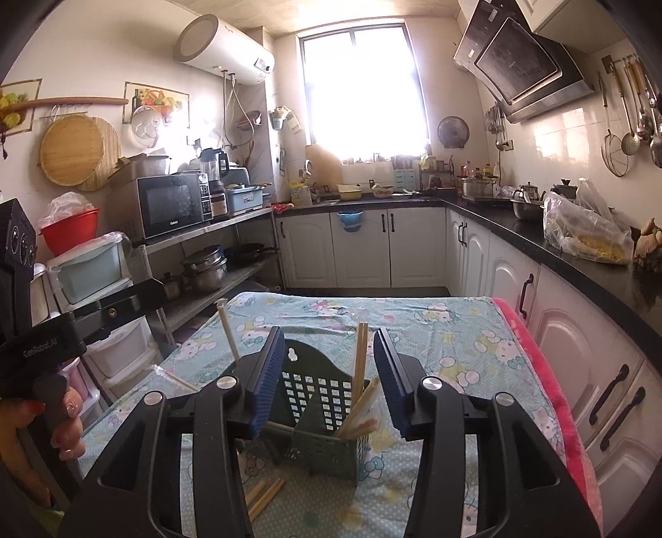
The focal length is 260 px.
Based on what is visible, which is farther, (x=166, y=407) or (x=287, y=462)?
(x=287, y=462)

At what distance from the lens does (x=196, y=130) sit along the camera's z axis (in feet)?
4.766

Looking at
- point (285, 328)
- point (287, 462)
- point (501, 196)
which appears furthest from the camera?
point (501, 196)

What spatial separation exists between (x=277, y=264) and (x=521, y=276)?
1696mm

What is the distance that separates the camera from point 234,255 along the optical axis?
1670 mm

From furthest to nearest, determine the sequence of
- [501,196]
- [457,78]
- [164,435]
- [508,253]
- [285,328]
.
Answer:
[457,78]
[501,196]
[508,253]
[285,328]
[164,435]

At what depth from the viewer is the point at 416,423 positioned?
0.207ft

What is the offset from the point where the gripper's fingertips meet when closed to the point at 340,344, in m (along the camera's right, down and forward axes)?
(0.022, 0.112, 0.382)

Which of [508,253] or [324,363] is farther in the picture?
[508,253]

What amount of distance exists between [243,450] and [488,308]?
60.9cm

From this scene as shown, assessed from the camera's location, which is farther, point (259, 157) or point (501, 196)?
point (259, 157)

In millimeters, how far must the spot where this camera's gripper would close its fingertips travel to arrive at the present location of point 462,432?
85

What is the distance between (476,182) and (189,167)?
1.864m

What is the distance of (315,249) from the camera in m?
1.908

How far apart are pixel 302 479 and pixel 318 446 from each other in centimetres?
9.3

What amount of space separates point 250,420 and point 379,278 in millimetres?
1850

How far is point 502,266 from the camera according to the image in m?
0.706

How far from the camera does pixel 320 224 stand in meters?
1.831

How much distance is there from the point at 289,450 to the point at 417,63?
2724 mm

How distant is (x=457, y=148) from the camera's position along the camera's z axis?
181.5cm

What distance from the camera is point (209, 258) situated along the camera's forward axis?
4.057 feet

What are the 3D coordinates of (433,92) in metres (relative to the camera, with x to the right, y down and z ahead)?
(0.942, -1.615, 1.725)

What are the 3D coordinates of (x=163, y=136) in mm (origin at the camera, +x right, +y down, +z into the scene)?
(-997, -816, 1129)

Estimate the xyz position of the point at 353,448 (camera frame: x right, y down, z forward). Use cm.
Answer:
(2.2, 16.0, 19.0)

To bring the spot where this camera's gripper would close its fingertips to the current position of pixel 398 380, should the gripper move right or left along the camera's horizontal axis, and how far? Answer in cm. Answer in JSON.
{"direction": "right", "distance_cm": 2.3}

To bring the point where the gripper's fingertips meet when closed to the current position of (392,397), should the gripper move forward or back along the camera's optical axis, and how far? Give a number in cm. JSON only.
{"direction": "back", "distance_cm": 4.7}

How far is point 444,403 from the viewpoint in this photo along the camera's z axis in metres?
0.066
